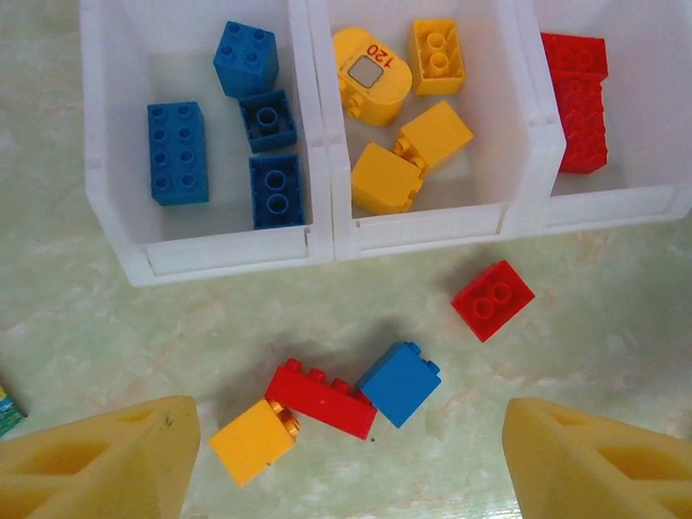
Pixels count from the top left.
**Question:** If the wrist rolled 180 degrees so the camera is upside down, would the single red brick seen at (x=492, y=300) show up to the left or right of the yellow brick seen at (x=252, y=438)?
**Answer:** Left.

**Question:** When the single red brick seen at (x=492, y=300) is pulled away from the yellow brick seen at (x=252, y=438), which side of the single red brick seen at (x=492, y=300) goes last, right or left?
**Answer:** Left.

